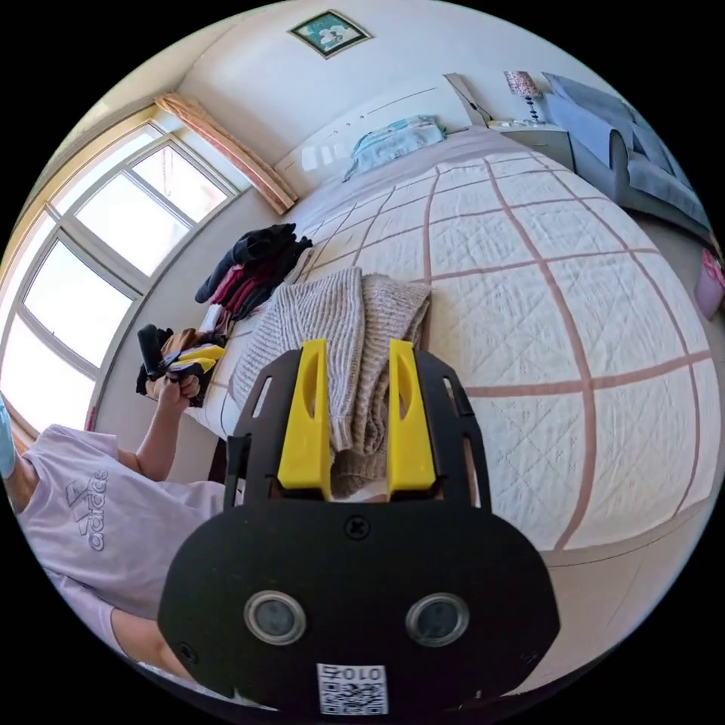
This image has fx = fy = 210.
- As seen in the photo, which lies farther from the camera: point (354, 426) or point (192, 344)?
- point (192, 344)
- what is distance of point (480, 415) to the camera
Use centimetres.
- ~18.7cm
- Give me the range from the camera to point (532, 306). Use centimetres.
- ~19.7cm
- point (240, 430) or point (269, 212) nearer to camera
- point (240, 430)
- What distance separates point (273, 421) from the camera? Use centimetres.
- ~7.5cm
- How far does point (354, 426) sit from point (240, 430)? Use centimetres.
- ~14.2cm
